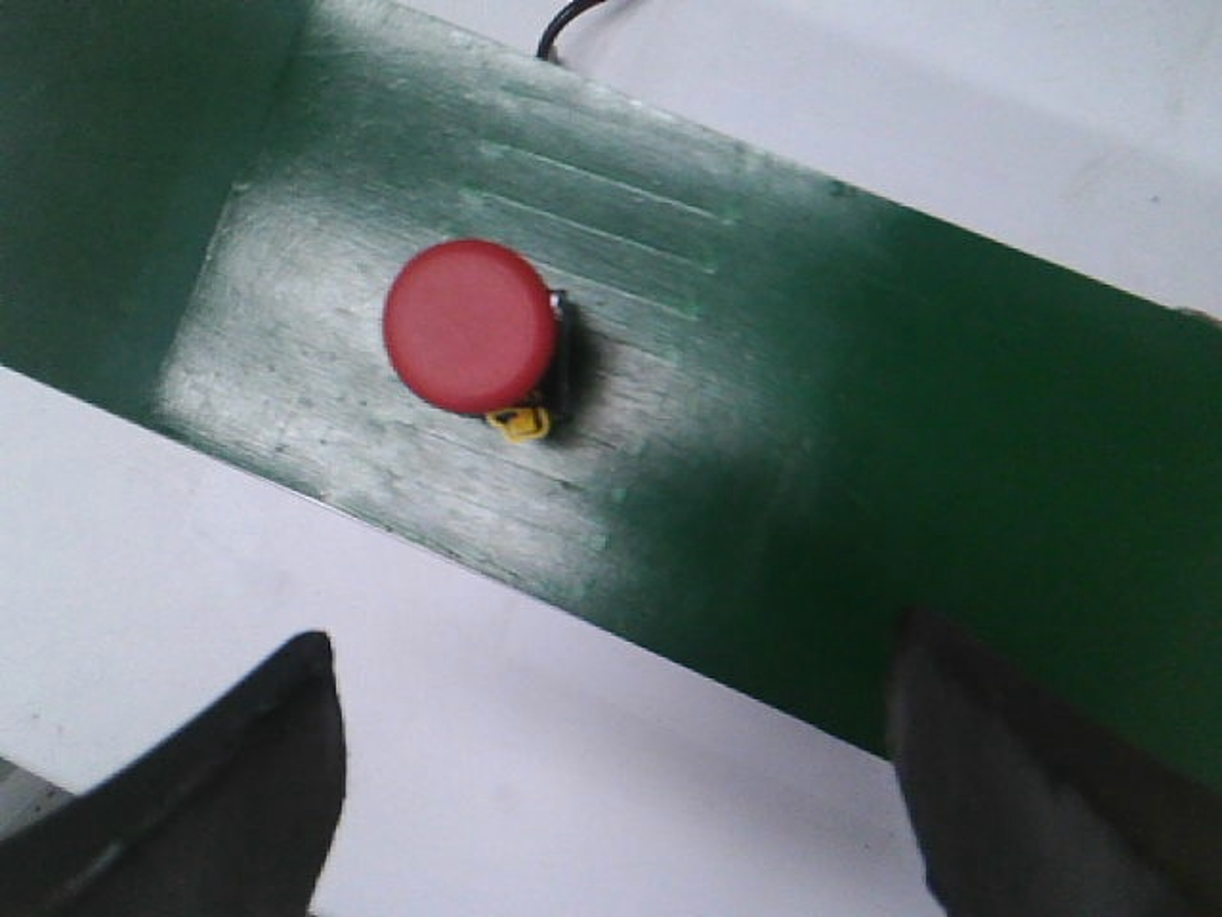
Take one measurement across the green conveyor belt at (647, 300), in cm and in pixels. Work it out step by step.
Real span ~ 14.2 cm
Edge pixels: (533, 593), (713, 134)
Apparent span = sqrt((713 - 533)**2 + (593 - 134)**2) = 493 px
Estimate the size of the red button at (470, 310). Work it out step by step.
Real span ~ 3.6 cm
Edge pixels: (470, 239), (470, 413)
Apparent span = 413 - 239 = 174 px
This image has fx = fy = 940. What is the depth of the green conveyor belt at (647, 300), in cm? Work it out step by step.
Distance from the camera = focal length * real span / apparent span = 940 * 14.2 / 493 = 27.1 cm
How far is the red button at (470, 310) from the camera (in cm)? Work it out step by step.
Distance from the camera = focal length * real span / apparent span = 940 * 3.6 / 174 = 19.4 cm
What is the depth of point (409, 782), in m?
0.346
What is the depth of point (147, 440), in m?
0.355
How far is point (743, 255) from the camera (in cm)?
27.0
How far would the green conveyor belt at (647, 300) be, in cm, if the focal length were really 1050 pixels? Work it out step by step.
Distance from the camera = focal length * real span / apparent span = 1050 * 14.2 / 493 = 30.2 cm
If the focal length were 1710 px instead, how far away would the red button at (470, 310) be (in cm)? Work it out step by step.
Distance from the camera = focal length * real span / apparent span = 1710 * 3.6 / 174 = 35.4 cm
